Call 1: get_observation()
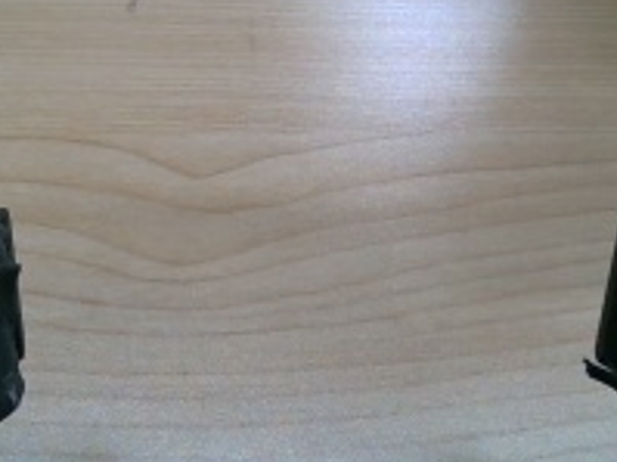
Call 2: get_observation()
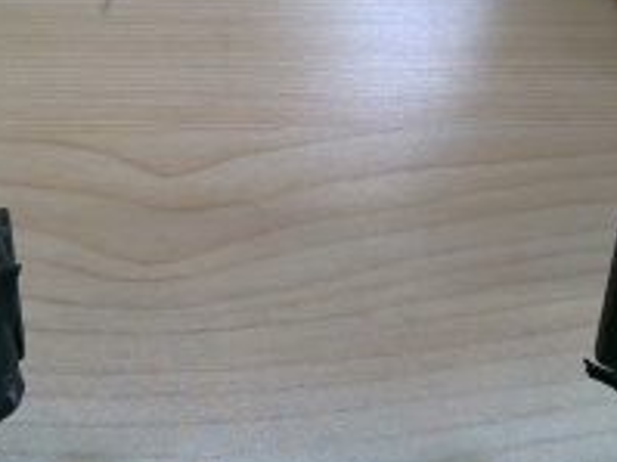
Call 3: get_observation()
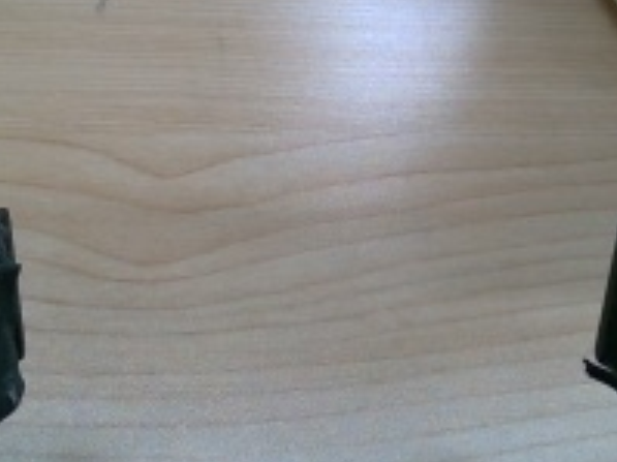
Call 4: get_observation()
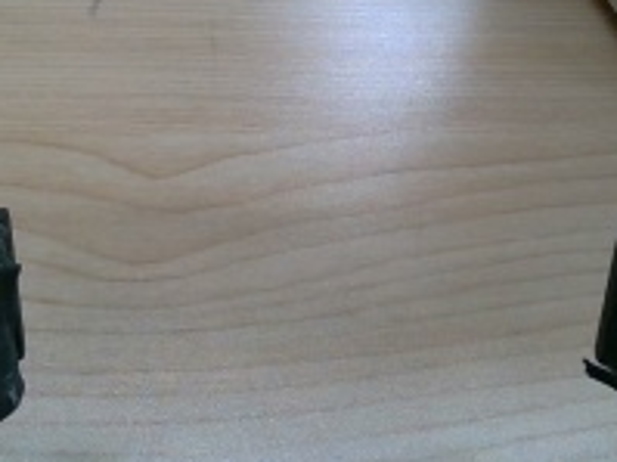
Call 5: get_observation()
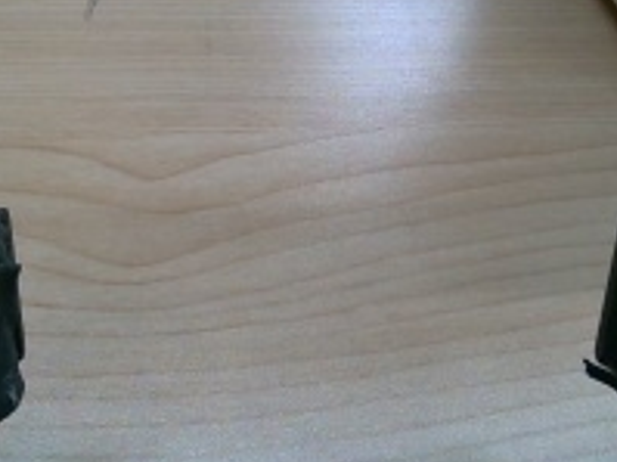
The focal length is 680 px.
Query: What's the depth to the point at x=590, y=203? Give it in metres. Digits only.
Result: 0.162
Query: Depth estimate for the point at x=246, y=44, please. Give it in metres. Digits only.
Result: 0.190
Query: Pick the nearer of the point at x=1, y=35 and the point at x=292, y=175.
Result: point at x=292, y=175
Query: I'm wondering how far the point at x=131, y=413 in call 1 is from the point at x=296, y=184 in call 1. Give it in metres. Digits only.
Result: 0.064
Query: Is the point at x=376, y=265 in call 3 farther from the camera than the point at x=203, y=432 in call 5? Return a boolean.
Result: true
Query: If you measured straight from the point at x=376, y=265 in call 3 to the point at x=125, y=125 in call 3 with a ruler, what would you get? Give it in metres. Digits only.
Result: 0.070
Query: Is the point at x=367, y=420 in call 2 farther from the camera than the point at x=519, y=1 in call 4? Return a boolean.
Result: false
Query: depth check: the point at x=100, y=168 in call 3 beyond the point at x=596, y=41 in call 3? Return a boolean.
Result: false
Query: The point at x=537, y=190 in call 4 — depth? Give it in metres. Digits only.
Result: 0.166
